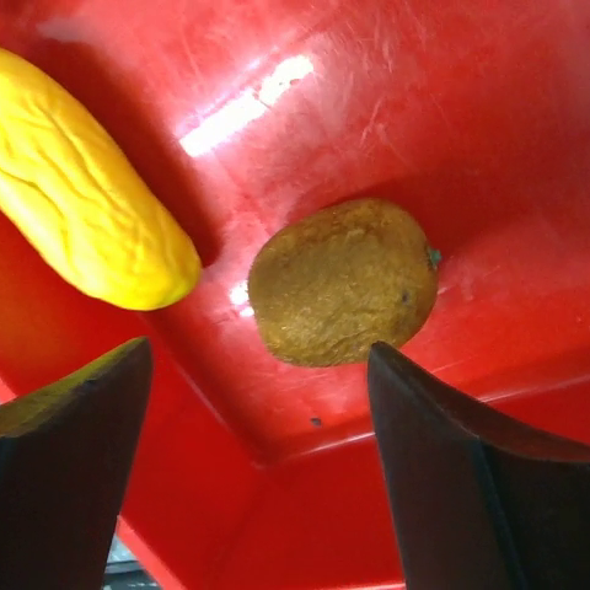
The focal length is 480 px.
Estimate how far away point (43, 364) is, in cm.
19.6
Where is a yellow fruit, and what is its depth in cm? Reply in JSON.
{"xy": [22, 138], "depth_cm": 16.9}
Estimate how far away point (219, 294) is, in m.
0.22
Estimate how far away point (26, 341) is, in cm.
19.4
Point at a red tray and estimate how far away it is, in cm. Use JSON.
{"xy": [500, 117], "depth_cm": 15.4}
